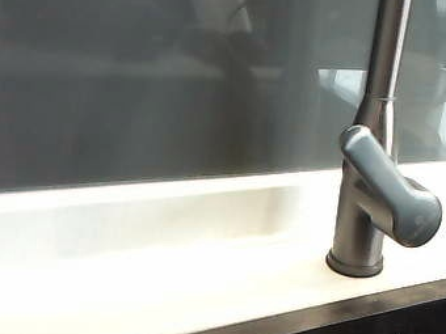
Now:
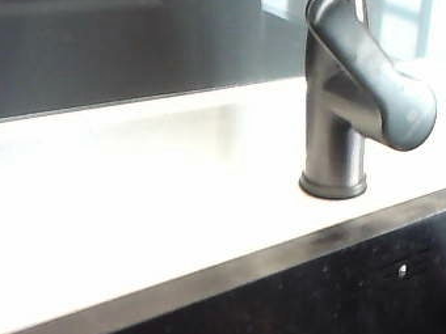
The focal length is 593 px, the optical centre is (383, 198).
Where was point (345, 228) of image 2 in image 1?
[357, 303]
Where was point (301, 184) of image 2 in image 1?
[327, 259]
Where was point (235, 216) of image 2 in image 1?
[269, 281]
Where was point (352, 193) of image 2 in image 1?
[368, 272]
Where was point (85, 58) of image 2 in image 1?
[173, 143]
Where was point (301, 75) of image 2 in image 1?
[340, 168]
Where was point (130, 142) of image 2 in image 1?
[197, 210]
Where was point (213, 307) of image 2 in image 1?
out of view
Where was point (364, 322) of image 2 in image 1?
out of view
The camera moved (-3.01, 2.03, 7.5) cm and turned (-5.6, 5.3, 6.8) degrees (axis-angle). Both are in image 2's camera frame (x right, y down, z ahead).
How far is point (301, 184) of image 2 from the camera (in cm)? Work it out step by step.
Match in image 1: (327, 259)
Lens distortion: small
Without the rotation = (327, 259) rotated by (5.6, -5.3, -6.8) degrees = (276, 211)
Disparity in y = 211 − 184 = 27 px
Pixels from centre = 211 − 198 = 13 px
Depth = (focal length × move down − pixels from centre × move ahead) ÷ disparity = (593 × 2.03 − 13 × 7.5) ÷ 27 = (1203.79 − 97.5) ÷ 27 = 1106.29 ÷ 27 = 41.0 cm
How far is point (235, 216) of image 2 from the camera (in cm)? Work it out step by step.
Match in image 1: (269, 281)
Lens distortion: small
Without the rotation = (269, 281) rotated by (5.6, -5.3, -6.8) degrees = (220, 240)
Disparity in y = 240 − 216 = 24 px
Pixels from centre = 240 − 198 = 42 px
Depth = (focal length × move down − pixels from centre × move ahead) ÷ disparity = (593 × 2.03 − 42 × 7.5) ÷ 24 = (1203.79 − 315) ÷ 24 = 888.79 ÷ 24 = 37.0 cm
